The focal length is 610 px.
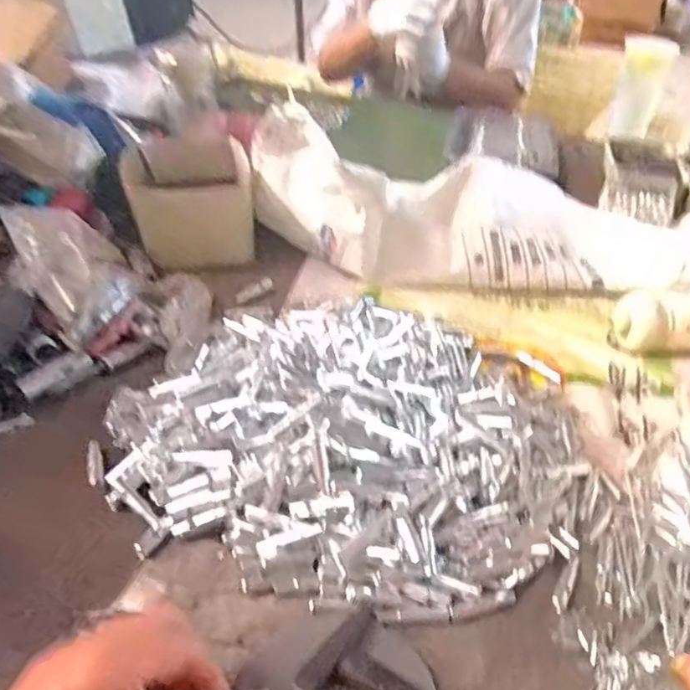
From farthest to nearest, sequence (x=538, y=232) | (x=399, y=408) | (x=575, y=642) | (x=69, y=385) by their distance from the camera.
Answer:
(x=538, y=232) → (x=69, y=385) → (x=399, y=408) → (x=575, y=642)

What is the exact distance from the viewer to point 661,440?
1.820 ft

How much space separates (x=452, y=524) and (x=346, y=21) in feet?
4.26

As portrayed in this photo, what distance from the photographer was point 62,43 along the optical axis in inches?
40.64

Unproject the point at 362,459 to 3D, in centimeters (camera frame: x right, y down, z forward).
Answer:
(1.4, 8.9, 46.2)

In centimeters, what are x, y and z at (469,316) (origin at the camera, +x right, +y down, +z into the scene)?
(15.0, -3.2, 72.3)

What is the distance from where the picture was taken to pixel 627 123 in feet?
3.69

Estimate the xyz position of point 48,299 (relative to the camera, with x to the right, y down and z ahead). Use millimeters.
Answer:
(-295, -41, 665)

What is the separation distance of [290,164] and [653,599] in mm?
592

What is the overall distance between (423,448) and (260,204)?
0.47 metres

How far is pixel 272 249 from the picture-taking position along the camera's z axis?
0.83 metres

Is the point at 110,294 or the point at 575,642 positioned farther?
the point at 110,294

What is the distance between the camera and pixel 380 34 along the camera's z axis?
1299 mm

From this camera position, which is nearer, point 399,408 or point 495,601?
point 495,601

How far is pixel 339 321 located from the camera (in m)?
0.67

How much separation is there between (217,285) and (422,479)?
1.381ft

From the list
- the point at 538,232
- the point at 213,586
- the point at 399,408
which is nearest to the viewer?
the point at 213,586

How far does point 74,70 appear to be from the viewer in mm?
1046

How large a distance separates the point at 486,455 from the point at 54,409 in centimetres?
41.0

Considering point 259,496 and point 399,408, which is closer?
point 259,496

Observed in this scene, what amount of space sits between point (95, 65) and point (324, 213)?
565 millimetres

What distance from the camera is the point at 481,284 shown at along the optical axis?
75.7cm

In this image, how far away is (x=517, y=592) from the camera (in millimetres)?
418
